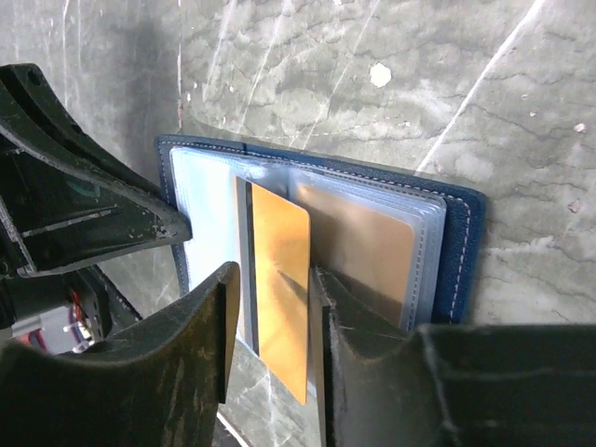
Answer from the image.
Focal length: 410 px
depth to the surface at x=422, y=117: 11.8cm.
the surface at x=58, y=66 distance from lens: 32.7cm.
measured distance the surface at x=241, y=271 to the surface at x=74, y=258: 9.4cm.
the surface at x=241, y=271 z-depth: 18.5cm.
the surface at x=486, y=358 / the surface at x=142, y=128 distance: 25.1cm.
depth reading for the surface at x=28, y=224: 19.6cm.
